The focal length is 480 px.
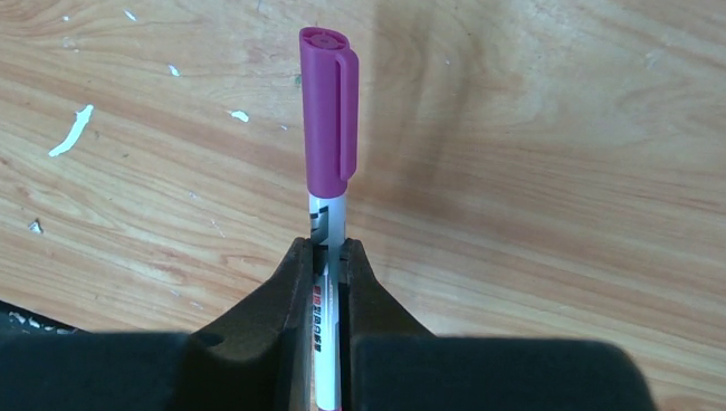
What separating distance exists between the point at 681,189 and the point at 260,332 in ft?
0.424

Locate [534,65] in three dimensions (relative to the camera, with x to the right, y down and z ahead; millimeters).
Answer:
(48, -39, 133)

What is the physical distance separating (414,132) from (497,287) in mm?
64

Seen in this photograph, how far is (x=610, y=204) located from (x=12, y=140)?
22.0cm

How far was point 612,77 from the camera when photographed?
0.130m

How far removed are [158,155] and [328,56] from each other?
9.8 cm

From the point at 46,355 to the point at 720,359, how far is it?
0.660 feet

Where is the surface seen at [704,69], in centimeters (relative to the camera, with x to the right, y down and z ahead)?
(8.9, -3.5, 12.5)

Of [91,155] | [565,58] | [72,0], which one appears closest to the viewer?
[565,58]

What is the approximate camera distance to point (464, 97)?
141 mm

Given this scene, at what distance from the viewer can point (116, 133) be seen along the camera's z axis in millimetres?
173

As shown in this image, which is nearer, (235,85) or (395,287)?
(235,85)

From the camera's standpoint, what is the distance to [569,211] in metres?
0.152

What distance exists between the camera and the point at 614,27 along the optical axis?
0.124 metres

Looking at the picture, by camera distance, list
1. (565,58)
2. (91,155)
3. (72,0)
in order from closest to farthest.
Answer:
1. (565,58)
2. (72,0)
3. (91,155)

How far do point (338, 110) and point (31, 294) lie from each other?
0.677 ft

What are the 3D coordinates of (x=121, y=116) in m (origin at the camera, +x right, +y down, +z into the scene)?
(-0.087, -0.032, 0.169)

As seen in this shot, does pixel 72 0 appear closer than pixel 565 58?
No

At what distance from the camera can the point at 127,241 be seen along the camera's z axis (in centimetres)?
19.9

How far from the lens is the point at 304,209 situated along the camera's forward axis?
0.172 m

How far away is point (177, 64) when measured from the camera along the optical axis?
154 millimetres

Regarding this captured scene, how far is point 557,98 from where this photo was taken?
136 mm

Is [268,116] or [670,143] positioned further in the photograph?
[268,116]
